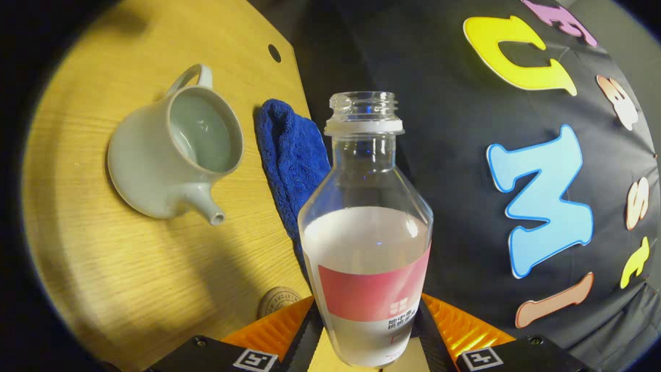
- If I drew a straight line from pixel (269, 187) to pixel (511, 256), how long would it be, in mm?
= 527
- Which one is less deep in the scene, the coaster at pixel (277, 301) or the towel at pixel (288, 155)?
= coaster
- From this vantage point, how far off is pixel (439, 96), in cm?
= 44.6
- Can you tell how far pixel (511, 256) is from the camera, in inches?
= 15.2
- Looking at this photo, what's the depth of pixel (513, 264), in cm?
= 38.3
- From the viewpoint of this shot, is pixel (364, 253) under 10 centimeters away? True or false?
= True
